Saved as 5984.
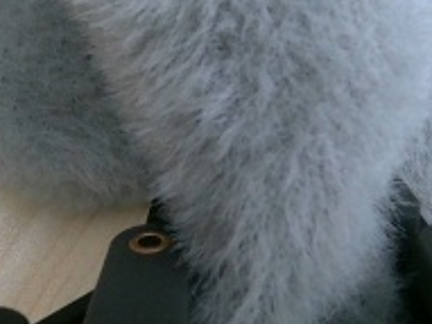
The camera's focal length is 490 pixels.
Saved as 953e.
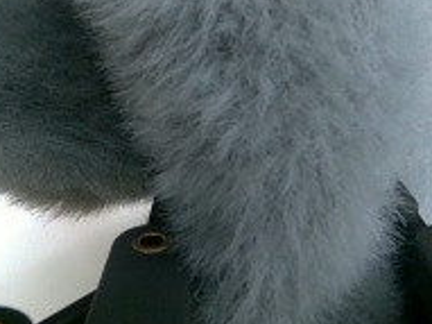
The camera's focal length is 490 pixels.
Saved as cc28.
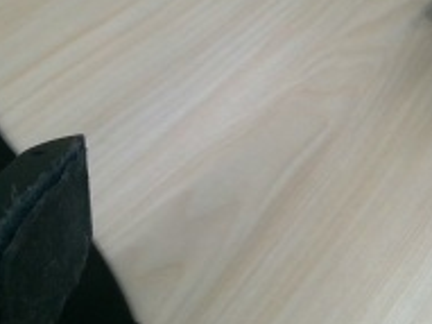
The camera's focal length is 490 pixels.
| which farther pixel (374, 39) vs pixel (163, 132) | pixel (374, 39) |
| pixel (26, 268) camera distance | 7.0 cm |
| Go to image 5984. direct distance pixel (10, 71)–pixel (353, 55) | 6.7 cm |
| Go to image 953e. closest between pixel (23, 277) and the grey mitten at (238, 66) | the grey mitten at (238, 66) |
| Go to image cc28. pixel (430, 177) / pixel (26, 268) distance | 24.8 cm |
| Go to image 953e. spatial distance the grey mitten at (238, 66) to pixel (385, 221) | 3.3 cm |
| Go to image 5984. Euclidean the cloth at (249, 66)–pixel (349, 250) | 3.0 cm |
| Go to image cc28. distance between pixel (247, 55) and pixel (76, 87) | 10.0 cm |
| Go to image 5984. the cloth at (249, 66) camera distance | 6.5 cm |
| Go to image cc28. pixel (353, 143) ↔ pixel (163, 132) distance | 10.6 cm |
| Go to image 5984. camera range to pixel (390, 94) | 7.3 cm |
